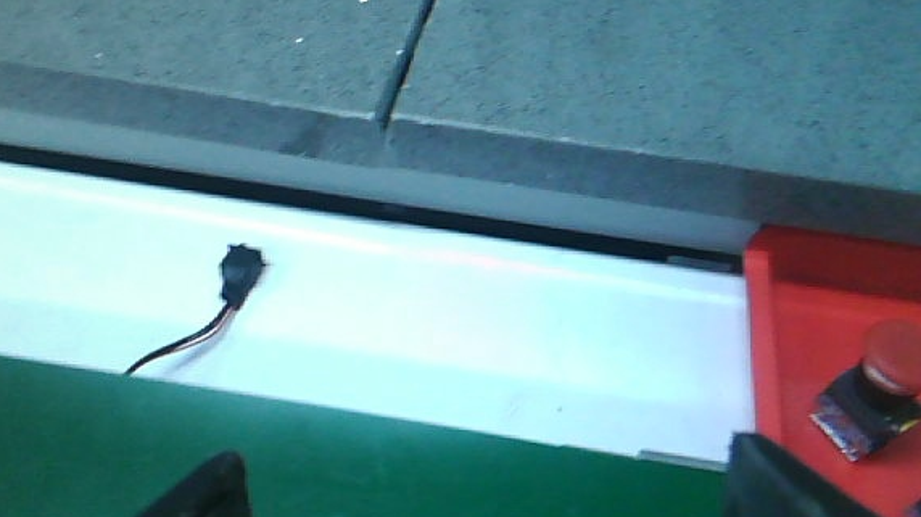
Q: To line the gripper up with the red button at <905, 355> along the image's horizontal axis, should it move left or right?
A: right
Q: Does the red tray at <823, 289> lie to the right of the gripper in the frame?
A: yes
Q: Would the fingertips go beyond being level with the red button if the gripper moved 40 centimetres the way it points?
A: yes
